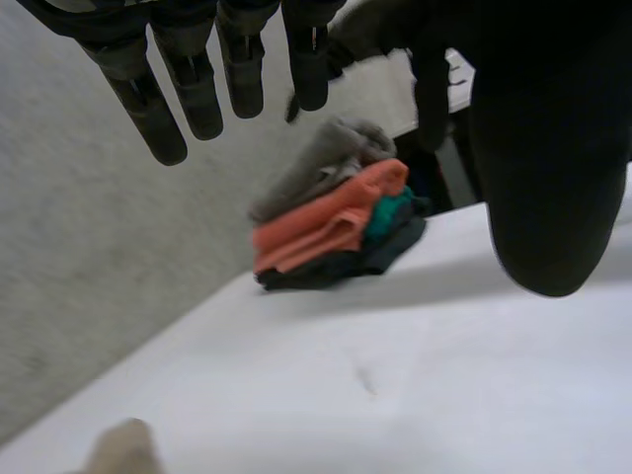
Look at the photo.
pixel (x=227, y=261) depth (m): 0.886
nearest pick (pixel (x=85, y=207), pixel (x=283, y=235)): pixel (x=283, y=235)
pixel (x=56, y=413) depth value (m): 0.539
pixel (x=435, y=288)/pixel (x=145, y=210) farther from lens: pixel (x=145, y=210)
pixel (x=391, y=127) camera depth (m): 1.931
